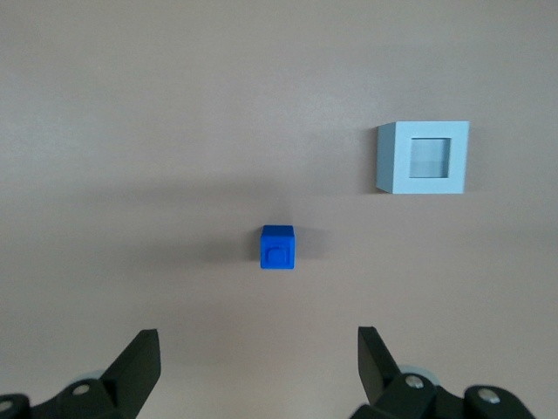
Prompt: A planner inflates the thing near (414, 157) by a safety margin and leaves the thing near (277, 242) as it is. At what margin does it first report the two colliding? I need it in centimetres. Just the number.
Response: 13.0

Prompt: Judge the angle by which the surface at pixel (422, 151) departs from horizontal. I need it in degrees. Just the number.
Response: 3

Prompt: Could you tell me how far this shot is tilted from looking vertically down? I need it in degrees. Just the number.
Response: 10

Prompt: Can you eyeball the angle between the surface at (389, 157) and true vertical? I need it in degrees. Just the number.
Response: 3

